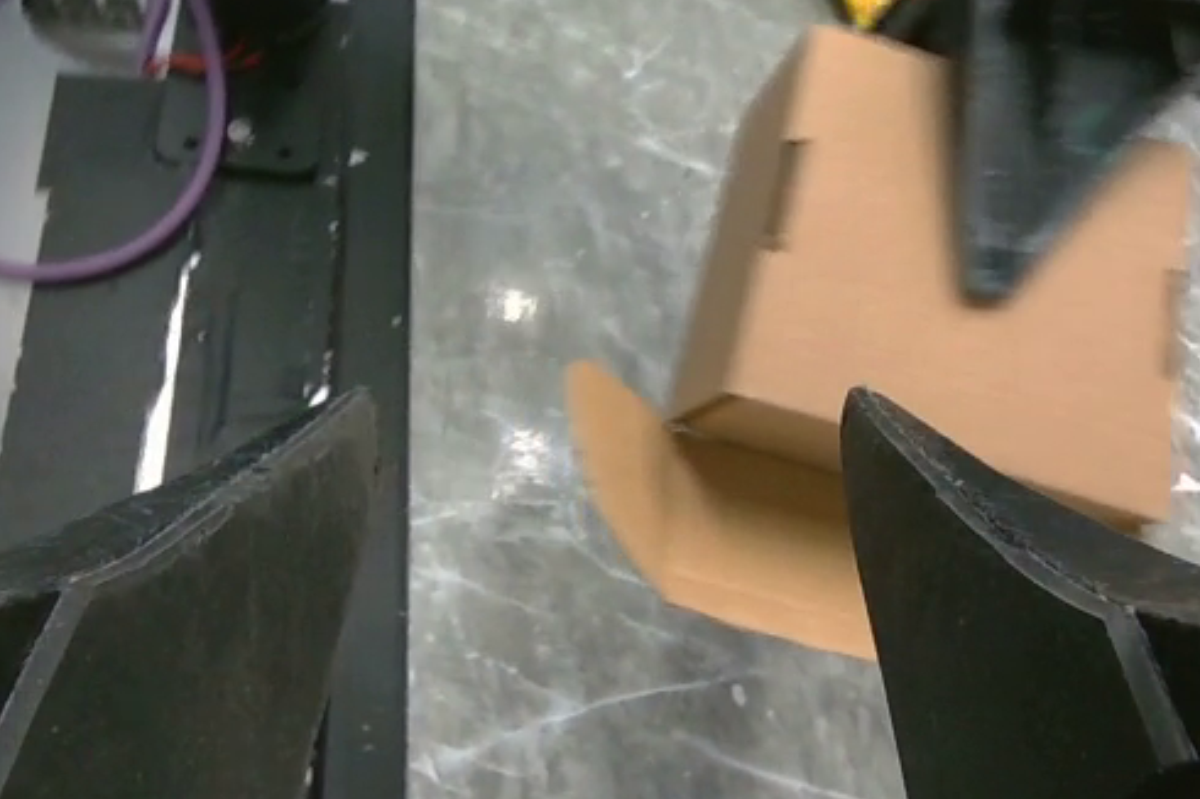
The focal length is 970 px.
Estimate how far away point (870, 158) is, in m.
0.235
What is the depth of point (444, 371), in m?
0.428
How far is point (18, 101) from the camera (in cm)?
42.3
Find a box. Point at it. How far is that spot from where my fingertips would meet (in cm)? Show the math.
Where the fingertips would meet: pixel (605, 414), depth ≈ 14.9 cm
Box: pixel (826, 287), depth ≈ 22.3 cm
Forward = object depth - fingertip depth = 22.3 - 14.9 = 7.4 cm
Right of the fingertips ≈ 4.8 cm
Down from the fingertips ≈ -2.0 cm
Distance = √(forward² + right² + down²) = √(7.4² + 4.8² + (-2.0)²) = 9.0 cm
